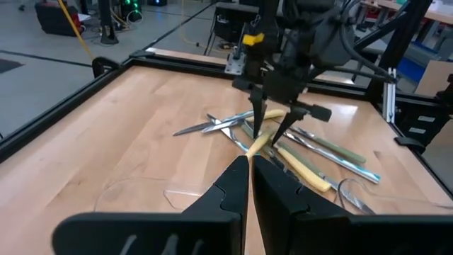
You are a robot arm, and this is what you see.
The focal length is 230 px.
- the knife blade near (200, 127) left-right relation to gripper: Left
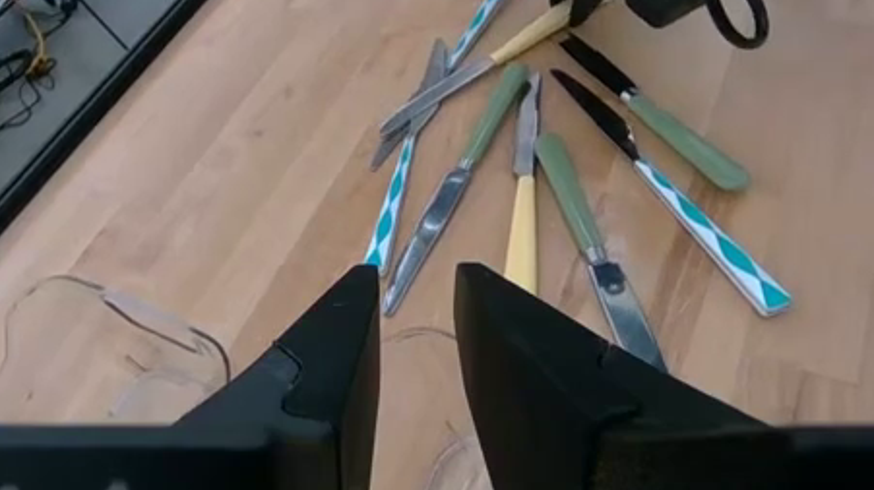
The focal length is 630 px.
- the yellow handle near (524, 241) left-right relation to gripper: Right
